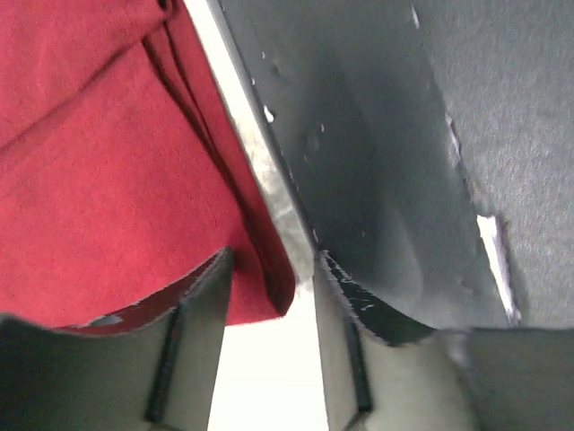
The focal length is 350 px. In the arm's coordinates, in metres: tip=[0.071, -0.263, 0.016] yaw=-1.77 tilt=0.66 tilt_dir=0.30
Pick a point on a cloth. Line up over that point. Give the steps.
Cloth: pixel (128, 183)
Where the gripper would land: (278, 253)
Error right in the image ≈ -0.078 m
Error up in the image ≈ 0.025 m
Image right, in the arm's axes = (cos(yaw), sin(yaw)) = (cos(-1.77), sin(-1.77)) = (-0.198, -0.980)
Image up, in the arm's axes = (-sin(yaw), cos(yaw)) = (0.980, -0.198)
Move = error right · image right + error up · image up = -0.078 · (-0.198, -0.980) + 0.025 · (0.980, -0.198) = (0.040, 0.071) m
Goal = tip + move = (0.071, -0.263) + (0.040, 0.071) = (0.111, -0.192) m
Distance to move = √(0.040² + 0.071²) = 0.081 m
Lined up before moving (within 0.02 m)? 0.081 ≥ 0.02, so no
